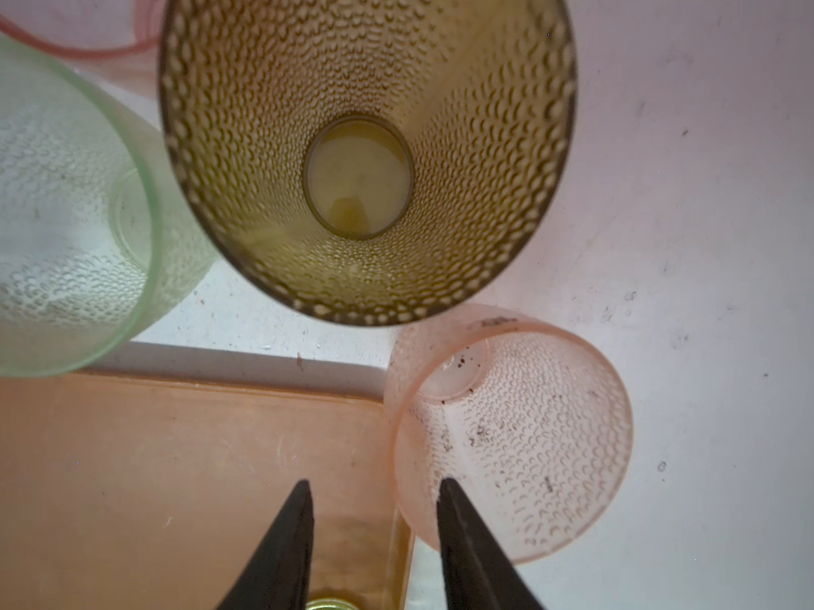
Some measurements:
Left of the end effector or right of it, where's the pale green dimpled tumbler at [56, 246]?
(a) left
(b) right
(a) left
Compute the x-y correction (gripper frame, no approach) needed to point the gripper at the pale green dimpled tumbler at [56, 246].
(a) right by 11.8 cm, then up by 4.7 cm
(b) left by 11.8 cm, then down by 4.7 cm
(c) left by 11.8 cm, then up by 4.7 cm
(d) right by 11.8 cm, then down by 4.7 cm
(c) left by 11.8 cm, then up by 4.7 cm
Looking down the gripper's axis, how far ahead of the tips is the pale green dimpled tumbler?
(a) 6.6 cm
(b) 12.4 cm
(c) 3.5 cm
(a) 6.6 cm
